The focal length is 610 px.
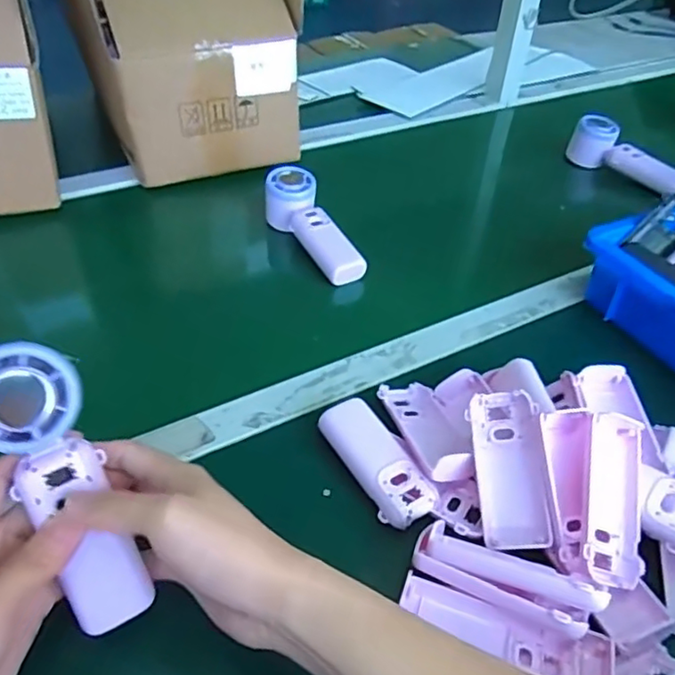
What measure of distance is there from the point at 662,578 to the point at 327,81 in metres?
0.913

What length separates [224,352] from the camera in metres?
0.933

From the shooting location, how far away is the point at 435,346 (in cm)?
57.0

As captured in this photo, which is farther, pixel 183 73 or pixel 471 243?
pixel 471 243

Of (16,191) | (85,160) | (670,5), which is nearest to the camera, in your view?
(16,191)

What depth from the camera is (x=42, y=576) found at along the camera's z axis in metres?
0.312

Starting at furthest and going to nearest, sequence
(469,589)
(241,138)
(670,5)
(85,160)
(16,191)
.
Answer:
(670,5) > (85,160) > (241,138) > (16,191) > (469,589)

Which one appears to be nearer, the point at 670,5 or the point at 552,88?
the point at 552,88

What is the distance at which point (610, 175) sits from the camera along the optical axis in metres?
0.866

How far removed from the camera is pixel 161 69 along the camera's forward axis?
681 millimetres

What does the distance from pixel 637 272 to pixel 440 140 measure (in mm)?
541

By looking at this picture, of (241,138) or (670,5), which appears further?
(670,5)

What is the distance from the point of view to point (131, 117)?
697mm

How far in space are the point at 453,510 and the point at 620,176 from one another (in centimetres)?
62.5

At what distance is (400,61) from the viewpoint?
3.793 feet

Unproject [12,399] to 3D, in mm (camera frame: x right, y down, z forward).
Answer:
(-208, 39, 391)

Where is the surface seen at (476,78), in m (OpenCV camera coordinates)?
(0.246, -0.456, 1.082)

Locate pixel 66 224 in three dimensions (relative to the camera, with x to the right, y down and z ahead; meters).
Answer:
(-0.335, -0.139, 0.757)

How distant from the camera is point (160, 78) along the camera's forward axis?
0.685 meters

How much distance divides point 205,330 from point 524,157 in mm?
679

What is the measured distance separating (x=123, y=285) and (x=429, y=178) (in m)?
0.534

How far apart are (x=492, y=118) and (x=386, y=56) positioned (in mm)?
267

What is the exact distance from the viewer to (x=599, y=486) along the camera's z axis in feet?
1.364
